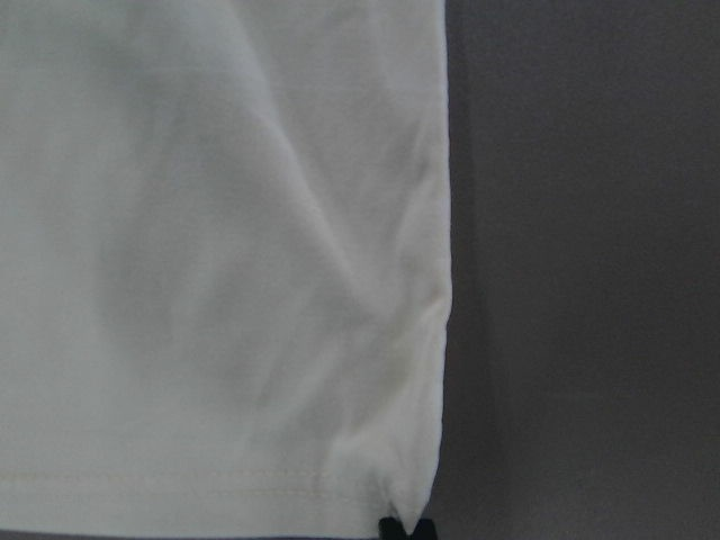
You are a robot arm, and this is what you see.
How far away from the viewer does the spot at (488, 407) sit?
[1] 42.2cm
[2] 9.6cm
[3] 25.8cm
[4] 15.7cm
4

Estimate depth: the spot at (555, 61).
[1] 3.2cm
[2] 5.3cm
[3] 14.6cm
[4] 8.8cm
3

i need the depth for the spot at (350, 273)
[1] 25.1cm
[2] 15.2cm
2

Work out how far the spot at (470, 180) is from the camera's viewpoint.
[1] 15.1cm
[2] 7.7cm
1

